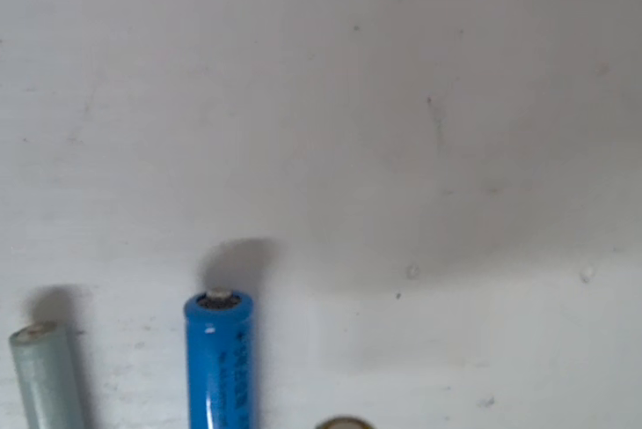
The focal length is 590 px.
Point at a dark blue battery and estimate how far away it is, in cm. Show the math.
Location: (215, 313)
Edge pixels: (190, 416), (253, 415)
Apparent size = sqrt((253 - 190)^2 + (416 - 415)^2) = 63 px
Real size ≈ 1.3 cm
Depth = focal length * real size / apparent size = 590 * 1.3 / 63 = 12.2 cm
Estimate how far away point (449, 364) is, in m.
0.135
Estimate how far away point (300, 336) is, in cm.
13.0
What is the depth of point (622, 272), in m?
0.134
